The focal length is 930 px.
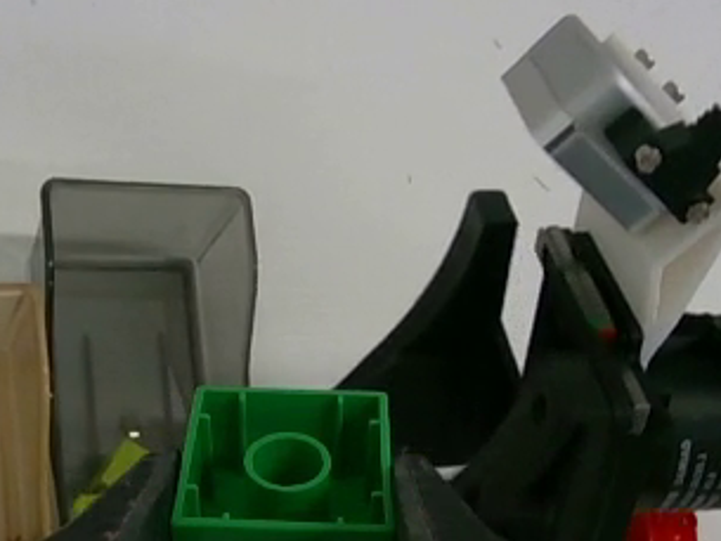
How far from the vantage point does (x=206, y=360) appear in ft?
1.318

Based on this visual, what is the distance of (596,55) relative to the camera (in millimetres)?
206

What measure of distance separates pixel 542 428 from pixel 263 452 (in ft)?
0.325

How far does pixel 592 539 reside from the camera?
22.9 cm

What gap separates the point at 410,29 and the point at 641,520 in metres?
0.289

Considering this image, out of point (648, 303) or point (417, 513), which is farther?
point (648, 303)

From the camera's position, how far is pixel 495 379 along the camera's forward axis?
305mm

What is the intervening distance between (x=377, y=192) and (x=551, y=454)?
0.274 m

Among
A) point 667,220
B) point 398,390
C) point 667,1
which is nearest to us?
point 667,220

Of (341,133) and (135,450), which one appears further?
(341,133)

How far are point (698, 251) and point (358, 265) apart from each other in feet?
0.824

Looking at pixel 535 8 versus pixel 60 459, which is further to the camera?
pixel 535 8

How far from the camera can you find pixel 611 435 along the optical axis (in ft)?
0.694

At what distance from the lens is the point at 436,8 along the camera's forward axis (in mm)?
543

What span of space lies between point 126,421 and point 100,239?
77 millimetres

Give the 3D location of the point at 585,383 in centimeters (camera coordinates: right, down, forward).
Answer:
(5.2, 2.7, 21.7)

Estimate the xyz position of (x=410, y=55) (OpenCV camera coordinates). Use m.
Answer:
(0.027, -0.117, 0.520)

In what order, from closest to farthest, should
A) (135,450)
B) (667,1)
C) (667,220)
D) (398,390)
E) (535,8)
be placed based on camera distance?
1. (667,220)
2. (398,390)
3. (135,450)
4. (535,8)
5. (667,1)

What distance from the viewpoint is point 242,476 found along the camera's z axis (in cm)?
14.7

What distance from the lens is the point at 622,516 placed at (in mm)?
231

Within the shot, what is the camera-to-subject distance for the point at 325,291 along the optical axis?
443mm

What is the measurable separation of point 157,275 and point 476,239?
181mm

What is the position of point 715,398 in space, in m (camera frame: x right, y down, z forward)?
(0.094, 0.034, 0.246)
